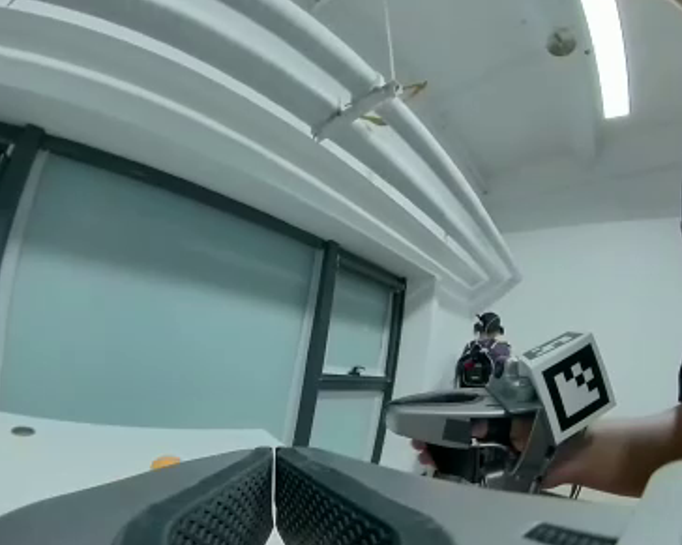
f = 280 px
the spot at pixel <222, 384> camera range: 127.1cm
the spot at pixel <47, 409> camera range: 66.1cm
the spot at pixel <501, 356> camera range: 206.7cm
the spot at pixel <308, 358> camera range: 165.2cm
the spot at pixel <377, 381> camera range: 210.7cm
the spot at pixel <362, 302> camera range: 212.6cm
